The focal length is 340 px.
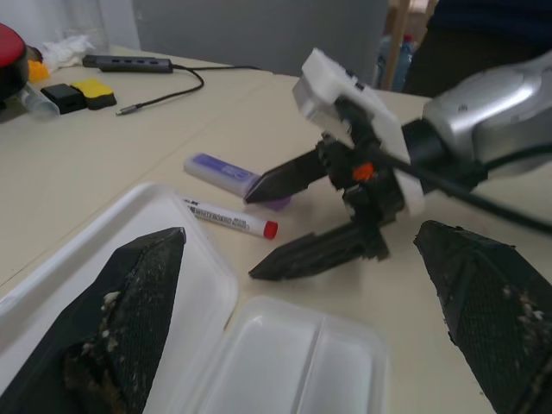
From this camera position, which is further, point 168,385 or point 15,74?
point 15,74

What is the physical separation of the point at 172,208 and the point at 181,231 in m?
0.070

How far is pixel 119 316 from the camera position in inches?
2.42

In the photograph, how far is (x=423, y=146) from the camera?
201mm

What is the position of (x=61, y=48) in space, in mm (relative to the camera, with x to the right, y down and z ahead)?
(-369, -277, 580)

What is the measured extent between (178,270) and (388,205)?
0.131m

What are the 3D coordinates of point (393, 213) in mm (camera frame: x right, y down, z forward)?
(67, 3, 194)

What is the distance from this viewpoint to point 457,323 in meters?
0.080

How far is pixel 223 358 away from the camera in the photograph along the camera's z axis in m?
0.188

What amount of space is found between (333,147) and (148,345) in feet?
0.576

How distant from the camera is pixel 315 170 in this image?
249 mm

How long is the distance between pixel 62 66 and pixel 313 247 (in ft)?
1.989

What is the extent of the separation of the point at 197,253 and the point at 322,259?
0.073 m

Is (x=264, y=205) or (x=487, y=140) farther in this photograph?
(x=264, y=205)

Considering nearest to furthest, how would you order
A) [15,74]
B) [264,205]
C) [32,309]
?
[32,309] < [264,205] < [15,74]

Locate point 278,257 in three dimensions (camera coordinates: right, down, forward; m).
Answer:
(0.001, 0.030, 0.207)

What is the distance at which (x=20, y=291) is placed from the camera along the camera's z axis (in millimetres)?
111

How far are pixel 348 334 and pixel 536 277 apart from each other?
0.151 meters

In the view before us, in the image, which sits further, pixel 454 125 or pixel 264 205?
pixel 264 205

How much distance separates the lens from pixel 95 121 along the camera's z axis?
42.4 cm

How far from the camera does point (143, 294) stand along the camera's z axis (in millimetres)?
71

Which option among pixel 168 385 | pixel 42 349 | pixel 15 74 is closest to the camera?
pixel 42 349

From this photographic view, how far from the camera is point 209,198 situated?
0.985 ft
